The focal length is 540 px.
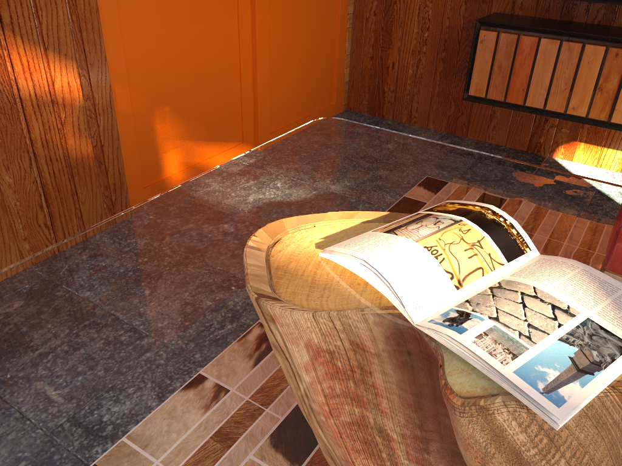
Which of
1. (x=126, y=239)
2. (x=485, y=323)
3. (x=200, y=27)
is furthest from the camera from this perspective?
(x=200, y=27)

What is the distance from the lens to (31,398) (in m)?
0.60

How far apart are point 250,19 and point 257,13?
4 centimetres

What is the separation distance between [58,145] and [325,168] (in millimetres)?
1134

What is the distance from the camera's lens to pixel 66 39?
175 centimetres

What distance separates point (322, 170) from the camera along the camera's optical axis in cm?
116

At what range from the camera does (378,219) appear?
977 mm

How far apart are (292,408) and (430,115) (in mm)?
2863

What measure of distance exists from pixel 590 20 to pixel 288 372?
104 inches

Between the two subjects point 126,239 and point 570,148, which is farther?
point 570,148

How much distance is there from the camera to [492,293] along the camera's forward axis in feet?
2.54

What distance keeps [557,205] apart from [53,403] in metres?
0.92

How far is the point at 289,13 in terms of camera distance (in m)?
2.73

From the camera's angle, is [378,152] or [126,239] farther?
[378,152]

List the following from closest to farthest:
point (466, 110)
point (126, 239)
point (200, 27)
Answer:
point (126, 239) → point (200, 27) → point (466, 110)

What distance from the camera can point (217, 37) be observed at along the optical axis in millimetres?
2398

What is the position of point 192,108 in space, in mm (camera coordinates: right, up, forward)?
(-527, 554, 2402)

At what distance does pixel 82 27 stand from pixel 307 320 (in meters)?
1.52

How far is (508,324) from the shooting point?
0.70m

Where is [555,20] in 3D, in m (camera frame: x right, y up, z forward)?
(1.18, 1.03, 2.61)

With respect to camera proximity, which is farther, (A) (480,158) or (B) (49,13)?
(B) (49,13)

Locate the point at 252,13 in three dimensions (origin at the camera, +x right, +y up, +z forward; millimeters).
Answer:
(-271, 1024, 2513)

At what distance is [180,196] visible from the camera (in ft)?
3.39
